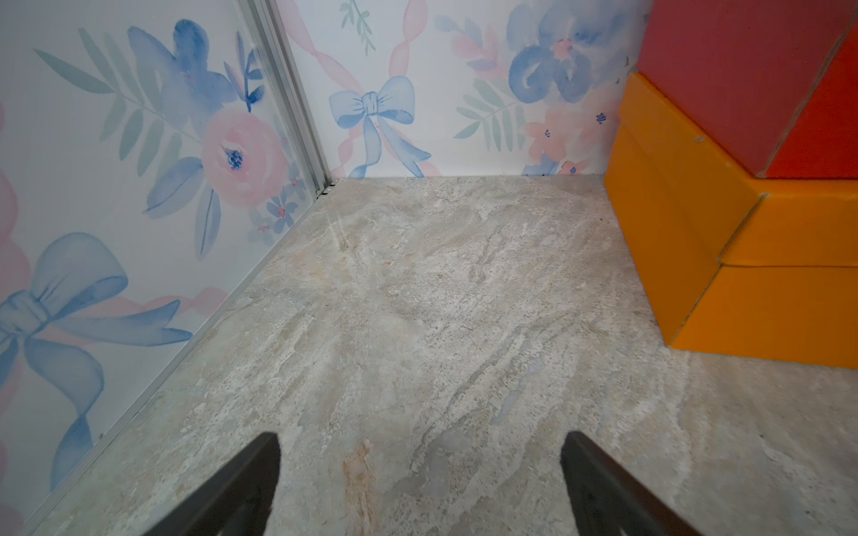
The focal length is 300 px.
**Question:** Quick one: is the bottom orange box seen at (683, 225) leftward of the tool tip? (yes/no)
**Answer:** no

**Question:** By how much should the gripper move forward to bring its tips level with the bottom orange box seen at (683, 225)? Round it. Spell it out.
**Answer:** thirteen centimetres

